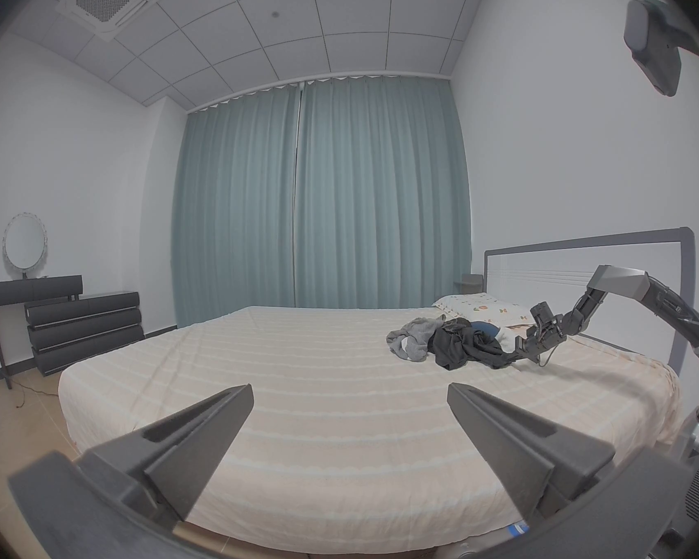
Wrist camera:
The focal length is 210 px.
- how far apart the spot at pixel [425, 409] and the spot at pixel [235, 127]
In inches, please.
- approximately 116.8 in
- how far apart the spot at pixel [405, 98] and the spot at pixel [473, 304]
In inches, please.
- approximately 85.8 in
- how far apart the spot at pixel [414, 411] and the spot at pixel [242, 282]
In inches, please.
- approximately 81.3 in
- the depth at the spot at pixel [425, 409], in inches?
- approximately 16.3 in
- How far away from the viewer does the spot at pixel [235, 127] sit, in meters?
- approximately 1.956 m
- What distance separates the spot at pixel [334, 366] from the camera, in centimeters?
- approximately 64.5 cm
